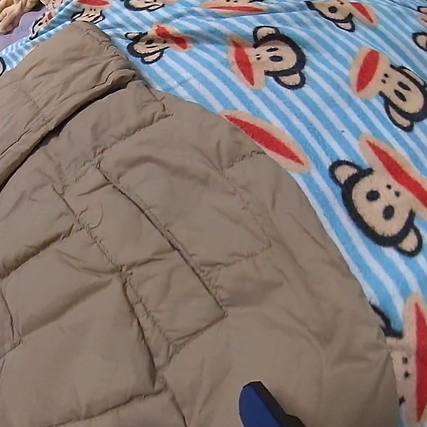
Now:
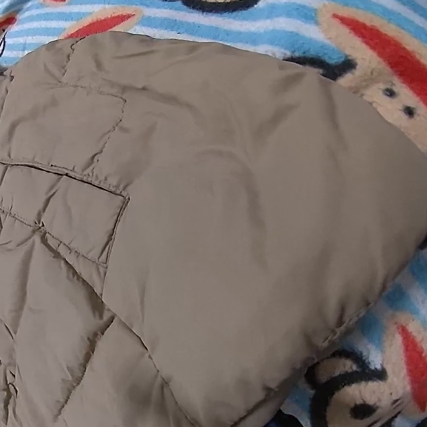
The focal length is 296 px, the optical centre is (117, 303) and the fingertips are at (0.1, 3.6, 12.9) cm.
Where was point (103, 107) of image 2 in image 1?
[248, 230]
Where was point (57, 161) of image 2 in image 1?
[176, 232]
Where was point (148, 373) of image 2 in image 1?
out of view
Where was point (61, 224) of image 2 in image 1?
[154, 290]
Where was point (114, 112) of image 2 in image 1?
[255, 244]
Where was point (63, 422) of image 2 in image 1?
out of view
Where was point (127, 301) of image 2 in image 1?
[192, 389]
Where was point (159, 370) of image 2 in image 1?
out of view
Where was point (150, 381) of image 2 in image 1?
out of view
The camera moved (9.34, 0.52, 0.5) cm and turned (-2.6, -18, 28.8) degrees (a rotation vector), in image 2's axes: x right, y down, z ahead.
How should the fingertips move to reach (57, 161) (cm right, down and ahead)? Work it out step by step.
Match in image 1: (176, 232)
Lens distortion: significant, but it mostly cancels in the depth
Without the rotation = (176, 232) rotated by (2.6, 18, -28.8) degrees = (227, 164)
Shift in x = 227 - 57 = 170 px
Pixels from centre = 227 - 117 = 110 px
Depth = (focal length · move right - pixels from centre · move ahead) / shift = (296 · 9.34 - 110 · 0.5) / 170 = (2764.64 - 55) / 170 = 2709.64 / 170 = 15.9 cm
Right of the camera ≈ -3.5 cm
Down from the camera ≈ -8.4 cm
Offset = (right, down, depth) - fingertips = (-3.5, -8.4, 15.9) - (0.1, 3.6, 12.9) = (-3.6, -12.0, 3.0) cm
Is that point where the fingertips would close? no
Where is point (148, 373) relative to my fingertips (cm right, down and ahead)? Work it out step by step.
Match in image 1: out of view, so can't triangulate
Estimated depth ≈ 12.2 cm
Right of the camera = (x - centre x) · depth / focal length = (148 - 117) · 12.2 / 296 = 1.3 cm
Down from the camera = (y - centre y) · depth / focal length = (373 - 303) · 12.2 / 296 = 2.9 cm
Offset = (right, down, depth) - fingertips = (1.3, 2.9, 12.2) - (0.1, 3.6, 12.9) = (1.2, -0.7, -0.7) cm
Is that point where the fingertips would close? yes
